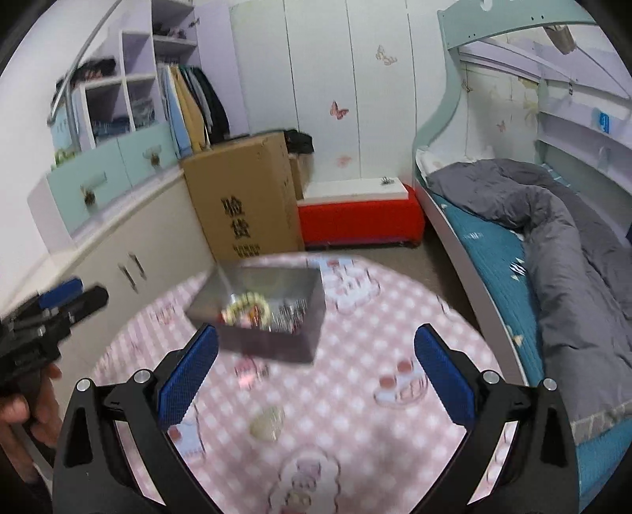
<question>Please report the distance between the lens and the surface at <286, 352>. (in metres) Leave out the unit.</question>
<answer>0.24</answer>
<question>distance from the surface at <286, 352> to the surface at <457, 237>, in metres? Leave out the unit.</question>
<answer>0.95</answer>
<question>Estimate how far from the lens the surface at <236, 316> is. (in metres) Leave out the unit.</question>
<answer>0.32</answer>
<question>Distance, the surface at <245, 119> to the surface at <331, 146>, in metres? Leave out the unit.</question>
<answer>0.61</answer>
